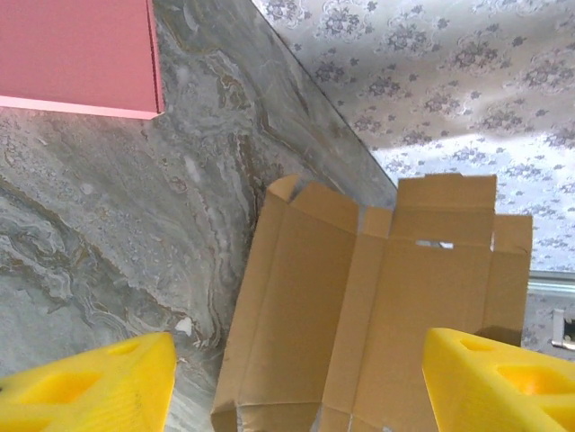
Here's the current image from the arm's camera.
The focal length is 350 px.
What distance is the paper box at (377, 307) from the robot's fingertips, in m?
0.438 metres
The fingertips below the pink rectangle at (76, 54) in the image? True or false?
true
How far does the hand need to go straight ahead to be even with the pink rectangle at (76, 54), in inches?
10.5 inches
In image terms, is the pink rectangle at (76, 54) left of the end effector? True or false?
true
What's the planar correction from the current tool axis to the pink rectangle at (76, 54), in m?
left: 0.194 metres, up: 0.068 metres
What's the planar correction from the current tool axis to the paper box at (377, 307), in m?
right: 0.118 metres, down: 0.262 metres
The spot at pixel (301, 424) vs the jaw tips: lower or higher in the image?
lower
